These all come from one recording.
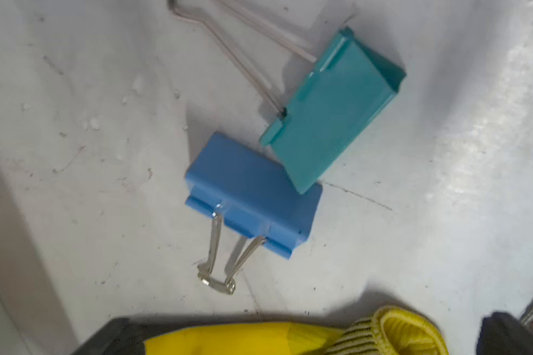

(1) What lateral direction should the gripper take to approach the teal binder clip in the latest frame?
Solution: right
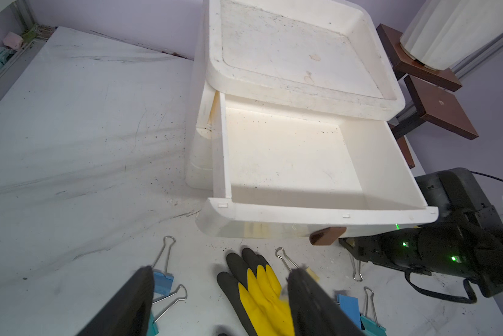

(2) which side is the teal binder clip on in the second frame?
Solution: right
